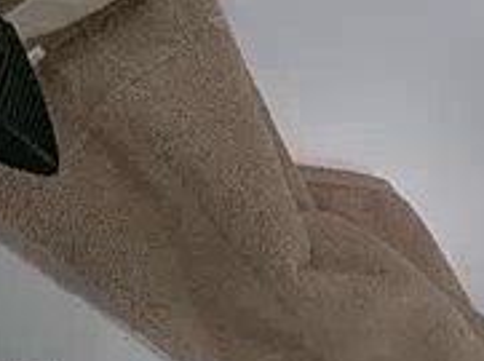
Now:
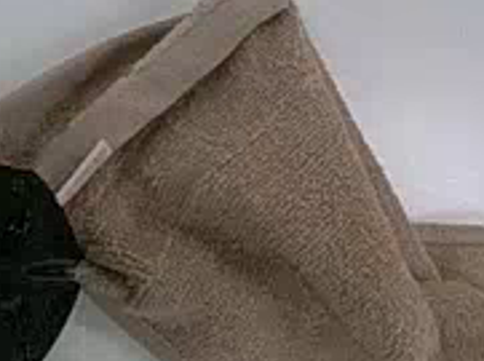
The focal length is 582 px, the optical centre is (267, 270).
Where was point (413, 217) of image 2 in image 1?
[296, 158]
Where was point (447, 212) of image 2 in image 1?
[323, 160]
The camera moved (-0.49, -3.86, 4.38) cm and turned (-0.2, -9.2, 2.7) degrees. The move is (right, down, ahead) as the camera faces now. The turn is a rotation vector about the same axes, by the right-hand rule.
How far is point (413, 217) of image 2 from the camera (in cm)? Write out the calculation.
Match in image 1: (296, 158)
Lens distortion: small
Corrected for the turn = (296, 158) rotated by (0.2, 9.2, -2.7) degrees = (386, 150)
Disparity in y = 150 - 217 = -67 px
Pixels from centre = 150 - 270 = -120 px
Depth = (focal length * move down - pixels from centre * move ahead) / disparity = (582 * (-3.86) - (-120) * 4.38) / (-67) = (-2246.52 - (-525.6)) / (-67) = -1720.92 / (-67) = 25.7 cm
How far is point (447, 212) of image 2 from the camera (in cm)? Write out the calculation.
Match in image 1: (323, 160)
Lens distortion: small
Corrected for the turn = (323, 160) rotated by (0.2, 9.2, -2.7) degrees = (414, 150)
Disparity in y = 150 - 212 = -62 px
Pixels from centre = 150 - 270 = -120 px
Depth = (focal length * move down - pixels from centre * move ahead) / disparity = (582 * (-3.86) - (-120) * 4.38) / (-62) = (-2246.52 - (-525.6)) / (-62) = -1720.92 / (-62) = 27.8 cm
